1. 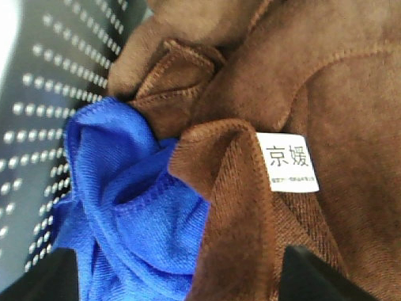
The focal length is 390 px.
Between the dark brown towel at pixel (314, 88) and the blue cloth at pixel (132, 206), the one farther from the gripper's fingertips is the dark brown towel.
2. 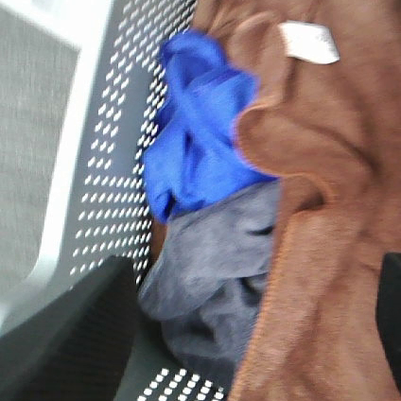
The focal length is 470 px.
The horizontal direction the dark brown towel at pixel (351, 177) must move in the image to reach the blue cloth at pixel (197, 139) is left.
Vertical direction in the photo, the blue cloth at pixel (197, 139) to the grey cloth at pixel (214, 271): down.
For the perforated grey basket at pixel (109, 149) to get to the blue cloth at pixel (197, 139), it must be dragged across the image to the right.
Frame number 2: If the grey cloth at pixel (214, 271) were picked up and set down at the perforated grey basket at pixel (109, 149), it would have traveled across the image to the left.
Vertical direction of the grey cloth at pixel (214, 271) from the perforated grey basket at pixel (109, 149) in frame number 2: down
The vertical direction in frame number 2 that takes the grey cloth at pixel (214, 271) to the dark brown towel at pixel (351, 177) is up.
